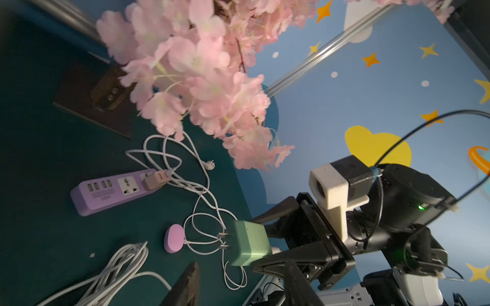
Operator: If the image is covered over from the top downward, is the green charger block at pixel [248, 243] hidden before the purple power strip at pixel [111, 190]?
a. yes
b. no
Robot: b
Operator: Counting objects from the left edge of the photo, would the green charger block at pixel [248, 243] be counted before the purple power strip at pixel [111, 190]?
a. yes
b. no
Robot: b
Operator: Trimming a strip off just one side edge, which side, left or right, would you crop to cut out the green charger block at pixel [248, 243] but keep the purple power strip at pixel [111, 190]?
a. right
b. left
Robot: a
